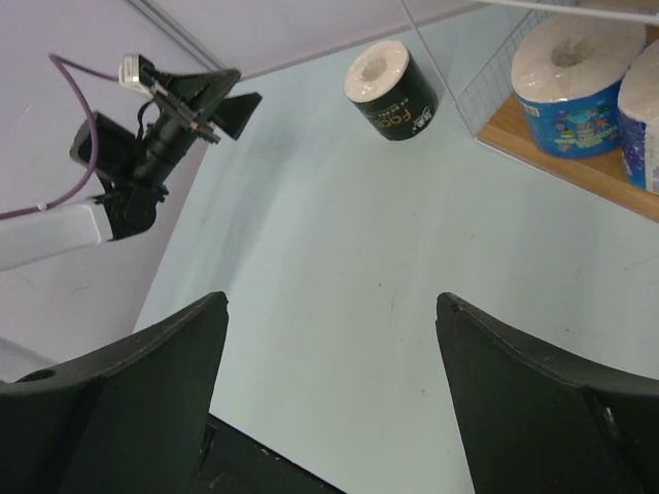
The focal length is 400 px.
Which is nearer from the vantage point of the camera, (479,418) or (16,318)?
(479,418)

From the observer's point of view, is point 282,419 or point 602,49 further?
point 282,419

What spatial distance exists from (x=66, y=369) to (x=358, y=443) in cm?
45.1

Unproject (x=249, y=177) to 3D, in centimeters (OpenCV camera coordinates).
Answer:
(-16.9, -14.5, 80.4)

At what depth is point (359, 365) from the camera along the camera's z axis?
0.505m

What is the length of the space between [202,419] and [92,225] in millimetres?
503

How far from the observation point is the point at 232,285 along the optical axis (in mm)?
715

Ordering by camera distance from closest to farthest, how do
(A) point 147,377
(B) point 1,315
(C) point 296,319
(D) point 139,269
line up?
1. (A) point 147,377
2. (C) point 296,319
3. (B) point 1,315
4. (D) point 139,269

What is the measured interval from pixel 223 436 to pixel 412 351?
0.322 meters

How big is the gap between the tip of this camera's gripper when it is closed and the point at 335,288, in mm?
427

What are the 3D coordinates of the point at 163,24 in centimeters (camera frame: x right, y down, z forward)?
(-37.6, -49.8, 87.7)

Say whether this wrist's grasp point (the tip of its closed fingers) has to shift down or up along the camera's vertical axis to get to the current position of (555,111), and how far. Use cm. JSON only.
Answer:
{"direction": "up", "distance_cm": 14.4}

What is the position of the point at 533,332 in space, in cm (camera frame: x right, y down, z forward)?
(20.1, 8.3, 40.2)

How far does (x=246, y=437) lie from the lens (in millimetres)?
569

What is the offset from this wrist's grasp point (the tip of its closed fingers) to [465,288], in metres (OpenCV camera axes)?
(0.152, 0.027, 0.311)

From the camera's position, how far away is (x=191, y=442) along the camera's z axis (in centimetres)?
11.0

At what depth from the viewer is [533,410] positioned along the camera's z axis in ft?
0.249

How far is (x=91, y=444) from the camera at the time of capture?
6.5 centimetres

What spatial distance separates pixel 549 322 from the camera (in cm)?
39.7

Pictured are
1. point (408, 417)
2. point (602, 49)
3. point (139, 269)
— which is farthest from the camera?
point (139, 269)

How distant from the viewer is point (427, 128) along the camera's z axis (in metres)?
0.580

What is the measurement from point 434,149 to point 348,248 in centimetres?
18.3

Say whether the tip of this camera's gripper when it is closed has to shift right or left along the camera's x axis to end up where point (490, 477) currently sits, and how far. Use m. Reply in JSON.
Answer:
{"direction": "right", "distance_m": 0.039}

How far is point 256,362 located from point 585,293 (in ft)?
1.462

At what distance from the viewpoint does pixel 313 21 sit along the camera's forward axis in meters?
0.768
